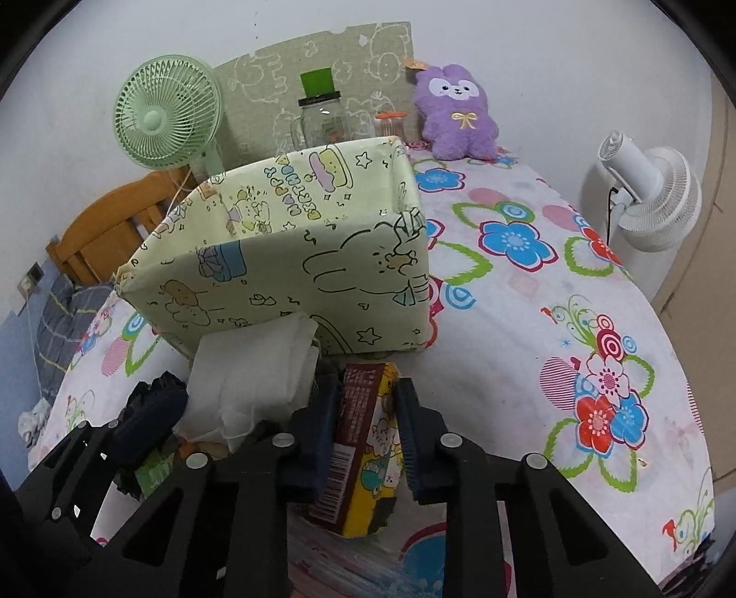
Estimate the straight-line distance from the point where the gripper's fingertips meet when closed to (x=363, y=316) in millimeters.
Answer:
42

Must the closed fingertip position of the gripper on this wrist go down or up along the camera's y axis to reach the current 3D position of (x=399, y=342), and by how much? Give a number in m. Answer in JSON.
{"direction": "up", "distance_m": 0.021}

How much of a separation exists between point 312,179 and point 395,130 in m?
0.309

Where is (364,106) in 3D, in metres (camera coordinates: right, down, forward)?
(-0.003, -0.422, 0.461)

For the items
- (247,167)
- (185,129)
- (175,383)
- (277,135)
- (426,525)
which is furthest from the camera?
(277,135)

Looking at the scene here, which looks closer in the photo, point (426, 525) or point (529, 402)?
point (426, 525)

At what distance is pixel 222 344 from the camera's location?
0.154 m

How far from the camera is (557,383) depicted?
144 millimetres

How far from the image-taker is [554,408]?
135 mm

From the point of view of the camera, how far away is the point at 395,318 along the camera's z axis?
0.151m

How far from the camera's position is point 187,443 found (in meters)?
0.128

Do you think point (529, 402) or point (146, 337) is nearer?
point (529, 402)

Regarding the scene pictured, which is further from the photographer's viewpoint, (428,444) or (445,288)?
(445,288)

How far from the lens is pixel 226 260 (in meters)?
0.120

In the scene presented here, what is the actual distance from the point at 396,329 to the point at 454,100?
1.425 ft

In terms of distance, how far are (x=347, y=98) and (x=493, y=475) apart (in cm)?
61.9

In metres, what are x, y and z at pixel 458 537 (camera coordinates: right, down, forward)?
(0.020, 0.048, 0.045)

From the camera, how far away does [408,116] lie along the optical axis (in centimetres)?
47.2

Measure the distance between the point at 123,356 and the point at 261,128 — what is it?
0.523 meters

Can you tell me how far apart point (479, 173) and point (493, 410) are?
14.00 inches

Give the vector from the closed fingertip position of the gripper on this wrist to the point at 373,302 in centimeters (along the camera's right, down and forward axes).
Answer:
(0.3, -4.3, 1.3)

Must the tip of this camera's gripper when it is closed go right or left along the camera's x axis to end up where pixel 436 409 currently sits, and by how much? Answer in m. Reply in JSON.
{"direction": "right", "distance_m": 0.039}

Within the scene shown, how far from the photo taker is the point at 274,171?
0.224 m

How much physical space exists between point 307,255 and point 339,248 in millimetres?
15

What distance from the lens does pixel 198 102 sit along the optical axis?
0.275 metres

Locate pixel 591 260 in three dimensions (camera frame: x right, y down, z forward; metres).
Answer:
(0.221, -0.054, 0.208)

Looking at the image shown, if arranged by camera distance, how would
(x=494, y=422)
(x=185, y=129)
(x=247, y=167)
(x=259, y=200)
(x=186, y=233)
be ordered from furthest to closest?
1. (x=185, y=129)
2. (x=259, y=200)
3. (x=247, y=167)
4. (x=186, y=233)
5. (x=494, y=422)
